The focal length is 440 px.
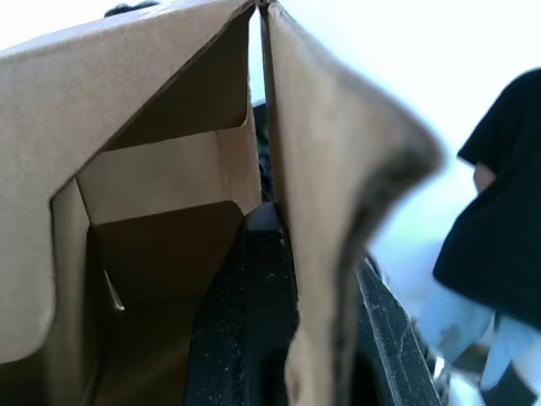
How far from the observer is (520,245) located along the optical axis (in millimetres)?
913

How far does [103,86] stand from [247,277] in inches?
1.37

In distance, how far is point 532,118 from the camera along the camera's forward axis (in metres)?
0.944

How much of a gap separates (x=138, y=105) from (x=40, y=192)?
16 mm

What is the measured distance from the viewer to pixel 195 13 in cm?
5.4

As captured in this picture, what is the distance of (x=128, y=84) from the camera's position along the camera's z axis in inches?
2.10

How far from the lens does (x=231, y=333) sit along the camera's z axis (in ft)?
0.204

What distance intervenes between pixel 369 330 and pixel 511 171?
103.3 cm

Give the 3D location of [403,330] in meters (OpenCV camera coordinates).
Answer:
(0.020, 0.019, 0.068)

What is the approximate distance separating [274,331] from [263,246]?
1.5 centimetres

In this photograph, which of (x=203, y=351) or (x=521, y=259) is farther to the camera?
(x=521, y=259)

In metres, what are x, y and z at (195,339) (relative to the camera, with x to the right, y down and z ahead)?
(-0.011, 0.019, 0.062)

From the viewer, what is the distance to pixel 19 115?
5.1 centimetres

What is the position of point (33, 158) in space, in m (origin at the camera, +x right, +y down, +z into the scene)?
(-0.029, -0.005, 0.051)

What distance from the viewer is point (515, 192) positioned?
95.3cm

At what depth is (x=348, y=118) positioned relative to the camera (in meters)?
0.063

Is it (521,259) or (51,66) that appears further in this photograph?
(521,259)

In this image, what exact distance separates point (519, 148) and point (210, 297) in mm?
1051

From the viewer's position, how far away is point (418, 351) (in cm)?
6.6

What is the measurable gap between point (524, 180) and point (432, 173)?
1027 millimetres
